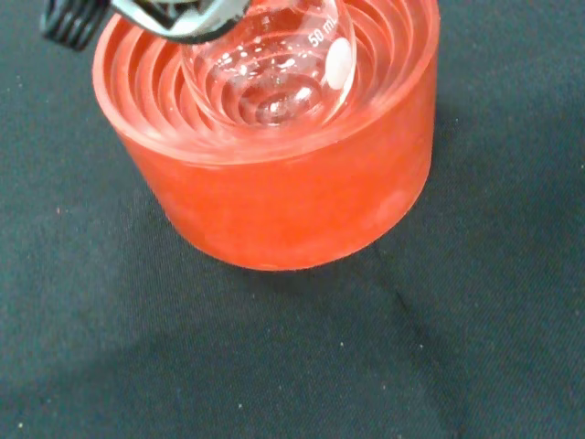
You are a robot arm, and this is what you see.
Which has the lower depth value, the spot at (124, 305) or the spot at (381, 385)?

The spot at (381, 385)

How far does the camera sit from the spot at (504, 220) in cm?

16.3 centimeters

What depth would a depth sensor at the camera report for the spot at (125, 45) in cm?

16.2 centimeters

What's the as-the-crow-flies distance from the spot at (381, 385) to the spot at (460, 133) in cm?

8.9 centimeters

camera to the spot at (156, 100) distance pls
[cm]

15.9 centimeters

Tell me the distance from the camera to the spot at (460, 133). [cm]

18.5 centimeters

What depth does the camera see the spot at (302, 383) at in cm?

14.5 centimeters

